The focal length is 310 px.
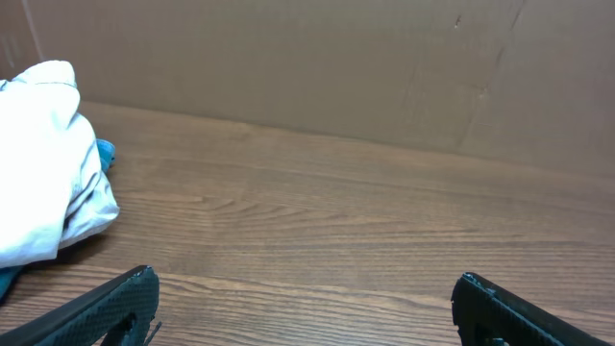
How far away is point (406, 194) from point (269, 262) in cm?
25.7

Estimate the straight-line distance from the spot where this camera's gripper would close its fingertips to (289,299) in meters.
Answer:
0.206

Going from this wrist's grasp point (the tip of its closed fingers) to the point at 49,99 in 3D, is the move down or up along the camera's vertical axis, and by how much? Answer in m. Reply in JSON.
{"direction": "up", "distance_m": 0.110}

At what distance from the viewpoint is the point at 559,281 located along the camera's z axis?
366 millimetres

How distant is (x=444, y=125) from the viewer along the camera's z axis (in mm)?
620

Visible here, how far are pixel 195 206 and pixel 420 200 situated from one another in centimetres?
32.0

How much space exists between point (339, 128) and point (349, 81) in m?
0.094

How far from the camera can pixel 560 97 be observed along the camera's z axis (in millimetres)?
596

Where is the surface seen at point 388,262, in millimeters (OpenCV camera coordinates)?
(89, 99, 346)

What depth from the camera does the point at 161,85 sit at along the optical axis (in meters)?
0.567

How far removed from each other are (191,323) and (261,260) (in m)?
0.088

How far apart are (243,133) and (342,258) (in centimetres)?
32.2

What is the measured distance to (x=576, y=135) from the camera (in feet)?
2.088

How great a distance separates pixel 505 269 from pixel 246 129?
17.95 inches

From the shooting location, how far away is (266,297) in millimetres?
281

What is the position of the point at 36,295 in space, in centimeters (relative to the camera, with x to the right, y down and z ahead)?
(-21.7, 9.7, 24.6)

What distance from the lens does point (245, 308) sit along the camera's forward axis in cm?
26.9

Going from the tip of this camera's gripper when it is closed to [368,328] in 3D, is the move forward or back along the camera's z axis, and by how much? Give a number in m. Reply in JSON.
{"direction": "forward", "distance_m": 0.177}

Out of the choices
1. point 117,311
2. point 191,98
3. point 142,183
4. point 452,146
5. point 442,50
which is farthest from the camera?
point 452,146

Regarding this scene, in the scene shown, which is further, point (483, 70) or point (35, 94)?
point (483, 70)

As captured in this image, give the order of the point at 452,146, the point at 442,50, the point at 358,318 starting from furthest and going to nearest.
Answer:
the point at 452,146, the point at 442,50, the point at 358,318

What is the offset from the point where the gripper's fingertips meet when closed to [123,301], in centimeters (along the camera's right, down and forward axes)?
(-4.6, -0.2, -1.7)

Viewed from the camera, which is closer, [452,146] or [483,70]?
[483,70]

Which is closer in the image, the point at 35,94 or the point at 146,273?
the point at 146,273

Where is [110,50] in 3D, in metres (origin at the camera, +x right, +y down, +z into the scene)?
(-0.343, -0.214, 0.536)

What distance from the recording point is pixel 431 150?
0.647 metres

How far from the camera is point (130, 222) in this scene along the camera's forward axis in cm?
33.2
